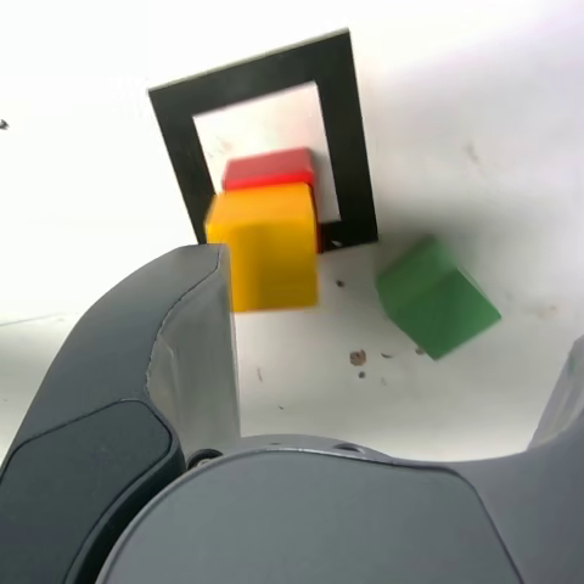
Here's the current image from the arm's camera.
Is a left pan the correct fix for the green cube near column 438, row 295 being off-centre? no
If the image is read out row by row starting from the top, is the red cube near column 269, row 169 reached after the green cube near column 438, row 295? no
Which way would a fan aimed from the green cube near column 438, row 295 at the yellow cube near column 264, row 246 push the air, right or left as seen by the camera? left
